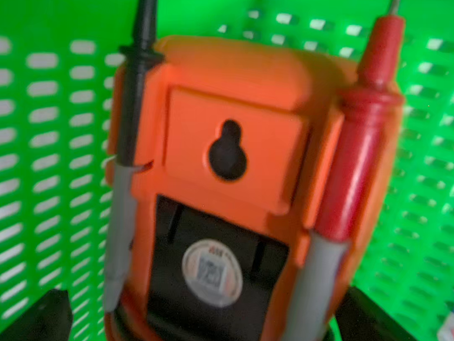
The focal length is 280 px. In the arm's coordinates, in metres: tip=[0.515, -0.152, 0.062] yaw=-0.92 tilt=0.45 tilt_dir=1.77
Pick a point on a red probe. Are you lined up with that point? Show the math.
Red probe: at (368, 111)
Where the gripper would land: (203, 299)
Offset right in the image ≈ 0.040 m
Offset up in the image ≈ 0.063 m
Image right, in the arm's axes = (cos(yaw), sin(yaw)) = (cos(-0.92), sin(-0.92)) = (0.606, -0.796)
Image up, in the arm's axes = (-sin(yaw), cos(yaw)) = (0.796, 0.606)
Move = offset right × image right + offset up × image up = 0.040 × (0.606, -0.796) + 0.063 × (0.796, 0.606) = (0.074, 0.006) m
Goal = tip + move = (0.515, -0.152) + (0.074, 0.006) = (0.589, -0.146) m
Length of the move = √(0.074² + 0.006²) = 0.074 m
Lined up (within 0.02 m)? 0.074 ≥ 0.02, so no
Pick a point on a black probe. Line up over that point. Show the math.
Black probe: at (136, 89)
Where the gripper would land: (203, 299)
Offset right in the image ≈ -0.019 m
Offset up in the image ≈ 0.066 m
Image right, in the arm's axes = (cos(yaw), sin(yaw)) = (cos(-0.92), sin(-0.92)) = (0.606, -0.796)
Image up, in the arm's axes = (-sin(yaw), cos(yaw)) = (0.796, 0.606)
Move = offset right × image right + offset up × image up = -0.019 × (0.606, -0.796) + 0.066 × (0.796, 0.606) = (0.041, 0.055) m
Goal = tip + move = (0.515, -0.152) + (0.041, 0.055) = (0.556, -0.097) m
Length of the move = √(0.041² + 0.055²) = 0.069 m
Lined up already (within 0.02 m)? 0.069 ≥ 0.02, so no
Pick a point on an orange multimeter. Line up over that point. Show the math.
Orange multimeter: at (233, 103)
Where the gripper would land: (203, 299)
Offset right in the image ≈ 0.007 m
Offset up in the image ≈ 0.062 m
Image right, in the arm's axes = (cos(yaw), sin(yaw)) = (cos(-0.92), sin(-0.92)) = (0.606, -0.796)
Image up, in the arm's axes = (-sin(yaw), cos(yaw)) = (0.796, 0.606)
Move = offset right × image right + offset up × image up = 0.007 × (0.606, -0.796) + 0.062 × (0.796, 0.606) = (0.054, 0.032) m
Goal = tip + move = (0.515, -0.152) + (0.054, 0.032) = (0.569, -0.120) m
Length of the move = √(0.054² + 0.032²) = 0.063 m
Lined up already (within 0.02 m)? 0.063 ≥ 0.02, so no
